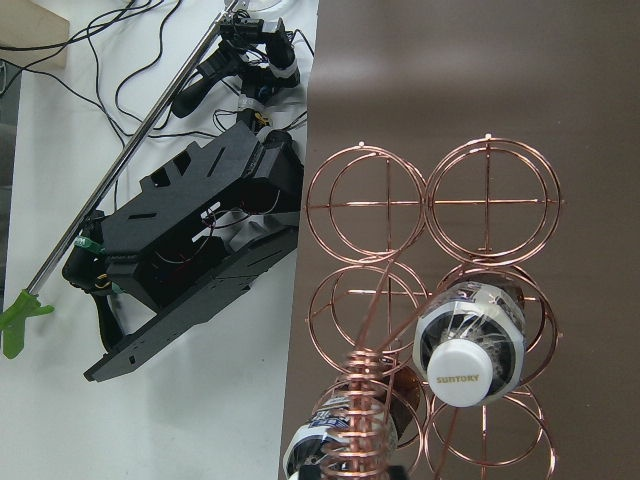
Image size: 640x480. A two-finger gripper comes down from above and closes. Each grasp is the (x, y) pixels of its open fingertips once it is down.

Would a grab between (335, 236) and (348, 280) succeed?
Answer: Yes

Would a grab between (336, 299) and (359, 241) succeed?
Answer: No

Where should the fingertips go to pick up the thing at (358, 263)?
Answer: [[343, 287], [352, 248]]

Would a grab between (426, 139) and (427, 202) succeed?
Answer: No

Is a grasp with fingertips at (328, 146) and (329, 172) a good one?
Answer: No

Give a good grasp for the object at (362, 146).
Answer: [[372, 171], [389, 138]]

